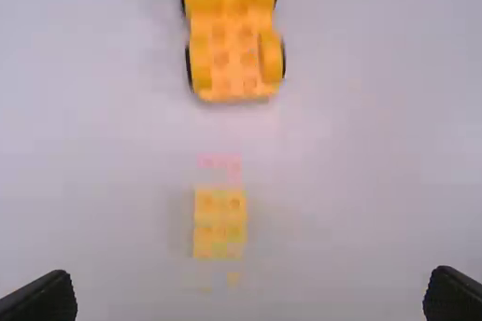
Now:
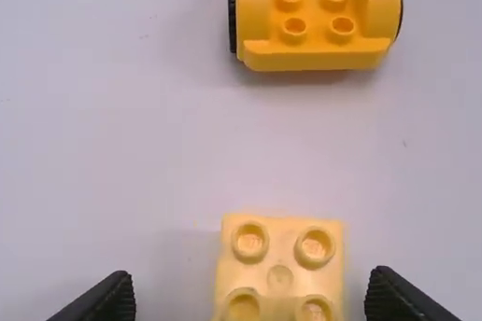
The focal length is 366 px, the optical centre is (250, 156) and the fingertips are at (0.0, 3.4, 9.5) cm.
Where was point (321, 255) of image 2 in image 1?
[236, 208]
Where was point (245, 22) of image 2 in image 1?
[197, 80]
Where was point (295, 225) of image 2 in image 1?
[226, 197]
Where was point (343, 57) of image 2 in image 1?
[252, 94]
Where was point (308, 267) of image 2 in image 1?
[231, 213]
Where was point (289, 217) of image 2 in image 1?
[224, 193]
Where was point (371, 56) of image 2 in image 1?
[267, 95]
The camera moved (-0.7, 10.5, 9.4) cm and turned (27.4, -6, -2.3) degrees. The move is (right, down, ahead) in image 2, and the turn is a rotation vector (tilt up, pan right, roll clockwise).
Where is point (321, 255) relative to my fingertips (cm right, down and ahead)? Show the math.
Match in image 1: (236, 208)
Lens distortion: small
With the camera's turn undone = (236, 208) rotated by (-27.4, 6, 2.3) degrees = (270, 417)
Disparity in y = 417 − 255 = 162 px
Pixels from centre = 417 − 156 = 261 px
Depth = (focal length × move down − pixels from centre × move ahead) / disparity = (366 × 10.5 − 261 × 9.4) / 162 = (3843 − 2453.4) / 162 = 1389.6 / 162 = 8.6 cm
Right of the camera = (x − centre x) × depth / focal length = (321 − 250) × 8.6 / 366 = 1.7 cm
Down from the camera = (y − centre y) × depth / focal length = (255 − 156) × 8.6 / 366 = 2.3 cm
Offset = (right, down, depth) − fingertips = (1.7, 2.3, 8.6) − (0.0, 3.4, 9.5) = (1.7, -1.1, -0.9) cm
Would closing now pinch that exact spot? maybe
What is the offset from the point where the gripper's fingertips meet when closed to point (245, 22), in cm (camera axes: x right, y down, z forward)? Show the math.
Match in image 1: (197, 80)
Lens distortion: small
With the camera's turn undone = (197, 80) rotated by (-27.4, 6, 2.3) degrees = (235, 257)
Disparity in y = 257 − 22 = 235 px
Pixels from centre = 257 − 156 = 101 px
Depth = (focal length × move down − pixels from centre × move ahead) / disparity = (366 × 10.5 − 101 × 9.4) / 235 = (3843 − 949.4) / 235 = 2893.6 / 235 = 12.3 cm
Right of the camera = (x − centre x) × depth / focal length = (245 − 250) × 12.3 / 366 = -0.2 cm
Down from the camera = (y − centre y) × depth / focal length = (22 − 156) × 12.3 / 366 = -4.5 cm
Offset = (right, down, depth) − fingertips = (-0.2, -4.5, 12.3) − (0.0, 3.4, 9.5) = (-0.2, -7.9, 2.8) cm
Would closing now pinch that exact spot? no
